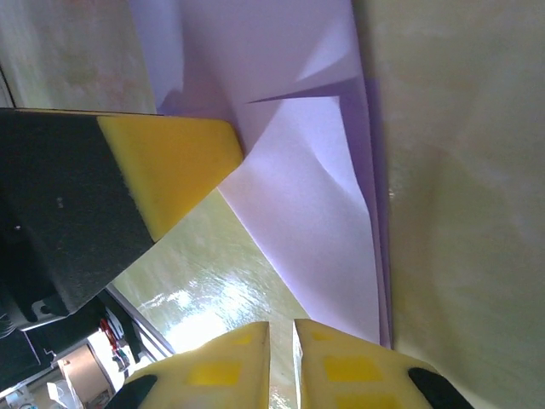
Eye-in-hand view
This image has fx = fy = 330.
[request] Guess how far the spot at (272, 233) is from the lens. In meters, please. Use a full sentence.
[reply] From the viewpoint of this photo, the spot at (272, 233) is 0.115 m away.
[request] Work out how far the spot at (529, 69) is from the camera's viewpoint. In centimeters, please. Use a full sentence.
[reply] The spot at (529, 69) is at a depth of 5.2 cm.
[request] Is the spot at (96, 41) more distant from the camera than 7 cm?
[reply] yes
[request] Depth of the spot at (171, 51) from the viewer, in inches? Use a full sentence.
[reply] The camera sees the spot at (171, 51) at a depth of 4.7 in.
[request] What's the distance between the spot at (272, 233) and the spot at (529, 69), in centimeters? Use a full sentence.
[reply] The direct distance between the spot at (272, 233) and the spot at (529, 69) works out to 8.2 cm.
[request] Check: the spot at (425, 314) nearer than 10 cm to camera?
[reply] yes
